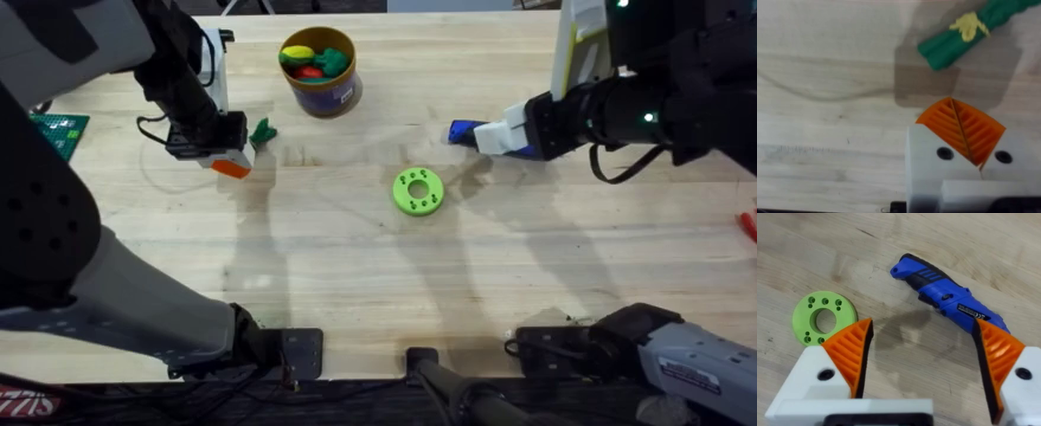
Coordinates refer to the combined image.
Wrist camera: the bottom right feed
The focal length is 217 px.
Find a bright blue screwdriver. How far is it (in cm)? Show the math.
Position in the image: (950, 302)
Edges: (941, 314), (960, 286)
Size in the image = √((960 − 941)² + (314 − 286)²) = 34 px
True size ≈ 4.9 cm
Distance = focal length × true size / size in the image = 217 × 4.9 / 34 = 31.3 cm
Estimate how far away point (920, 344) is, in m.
0.340
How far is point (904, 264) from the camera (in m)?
0.307
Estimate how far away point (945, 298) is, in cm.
30.7
